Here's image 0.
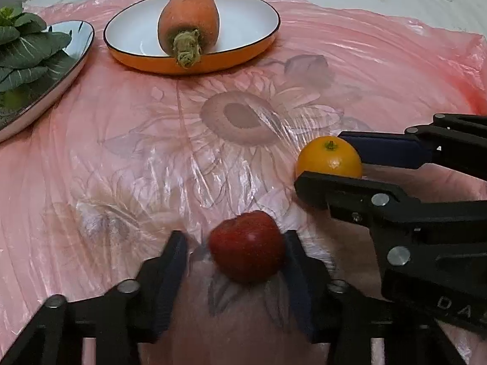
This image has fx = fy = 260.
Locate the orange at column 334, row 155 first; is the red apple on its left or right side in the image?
Left.

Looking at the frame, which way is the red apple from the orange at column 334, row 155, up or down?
Down.

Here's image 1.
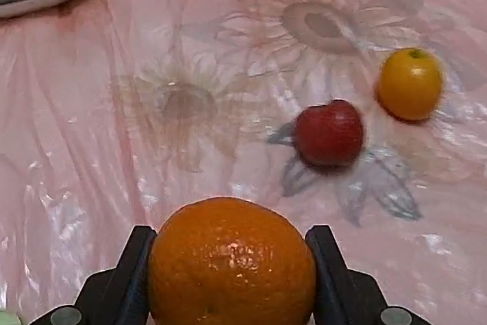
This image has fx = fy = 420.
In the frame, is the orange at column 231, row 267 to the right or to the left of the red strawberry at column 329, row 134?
Left.

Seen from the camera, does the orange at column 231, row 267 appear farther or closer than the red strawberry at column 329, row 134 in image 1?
Closer.

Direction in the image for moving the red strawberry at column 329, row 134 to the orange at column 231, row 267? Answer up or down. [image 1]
Down.

